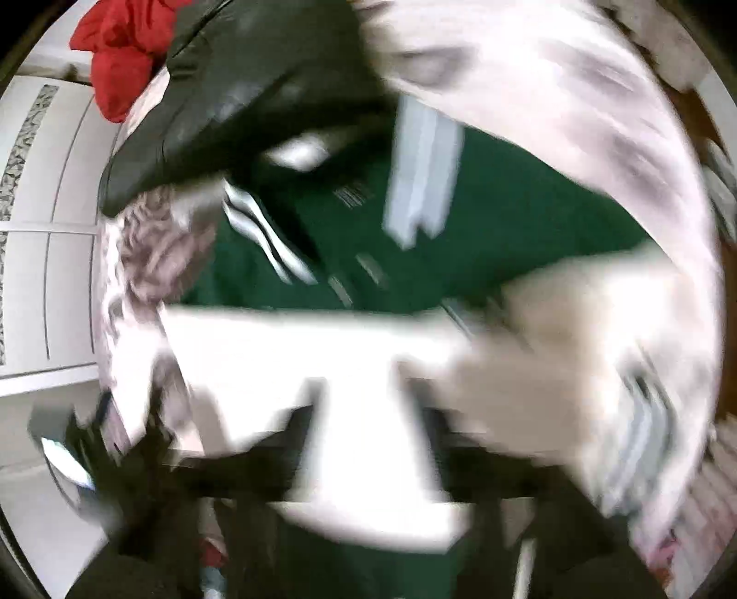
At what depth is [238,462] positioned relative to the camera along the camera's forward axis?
0.209ft

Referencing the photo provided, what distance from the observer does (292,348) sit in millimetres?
223

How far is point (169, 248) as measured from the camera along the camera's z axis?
0.988 ft

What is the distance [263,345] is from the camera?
0.23 m

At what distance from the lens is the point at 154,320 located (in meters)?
0.31

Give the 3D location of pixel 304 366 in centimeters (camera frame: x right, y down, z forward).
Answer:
(-5.0, 4.3, 21.9)

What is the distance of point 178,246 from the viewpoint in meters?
0.29

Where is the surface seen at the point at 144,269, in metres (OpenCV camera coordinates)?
(-0.334, -0.063, 0.324)

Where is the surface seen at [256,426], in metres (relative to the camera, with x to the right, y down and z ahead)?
(-0.106, 0.110, 0.241)

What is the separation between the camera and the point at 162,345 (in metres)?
0.30

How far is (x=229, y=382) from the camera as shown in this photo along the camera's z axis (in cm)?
25.4

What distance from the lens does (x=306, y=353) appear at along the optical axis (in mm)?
218
